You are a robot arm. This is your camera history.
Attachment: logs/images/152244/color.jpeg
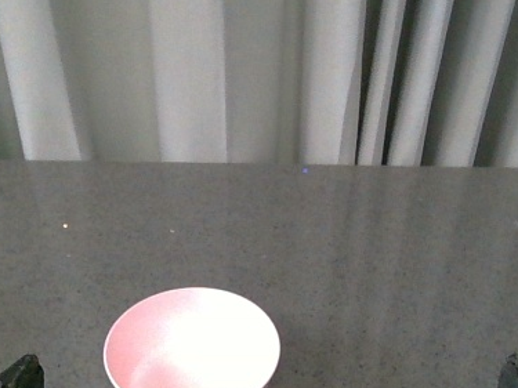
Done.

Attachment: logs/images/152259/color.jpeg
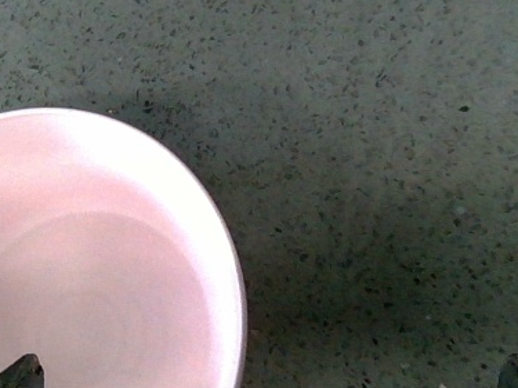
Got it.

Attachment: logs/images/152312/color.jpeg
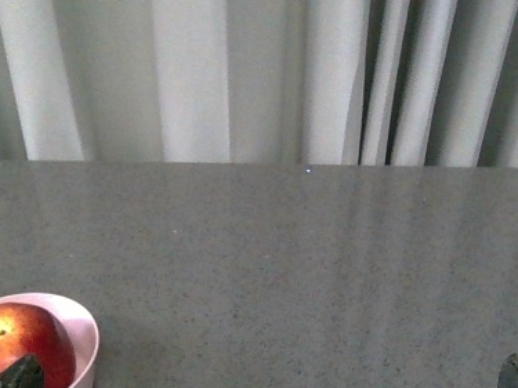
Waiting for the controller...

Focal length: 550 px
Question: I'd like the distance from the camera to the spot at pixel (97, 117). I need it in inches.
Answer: 29.2in

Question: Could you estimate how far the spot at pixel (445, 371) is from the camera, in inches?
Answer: 16.3in

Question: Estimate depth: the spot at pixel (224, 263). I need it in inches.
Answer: 21.1in

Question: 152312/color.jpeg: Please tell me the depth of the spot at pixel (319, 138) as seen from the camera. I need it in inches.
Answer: 28.0in

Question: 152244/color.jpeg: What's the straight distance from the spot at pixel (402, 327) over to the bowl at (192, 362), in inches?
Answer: 7.1in

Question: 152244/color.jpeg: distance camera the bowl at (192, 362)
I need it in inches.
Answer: 16.2in

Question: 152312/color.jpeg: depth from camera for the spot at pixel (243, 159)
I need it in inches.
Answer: 29.0in

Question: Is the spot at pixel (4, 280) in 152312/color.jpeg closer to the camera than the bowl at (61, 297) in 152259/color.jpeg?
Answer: Nope

